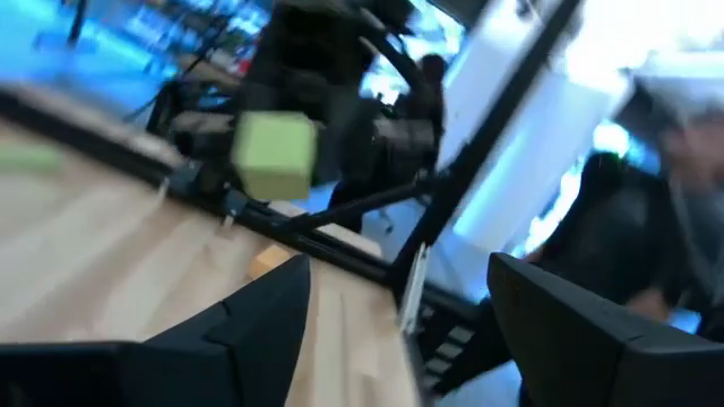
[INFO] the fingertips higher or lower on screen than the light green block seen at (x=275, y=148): lower
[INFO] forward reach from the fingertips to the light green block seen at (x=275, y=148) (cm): 5.8
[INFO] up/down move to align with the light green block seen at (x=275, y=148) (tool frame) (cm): up by 2.6
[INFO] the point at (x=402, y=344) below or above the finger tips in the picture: below
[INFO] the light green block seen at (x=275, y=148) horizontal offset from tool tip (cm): left by 4.9
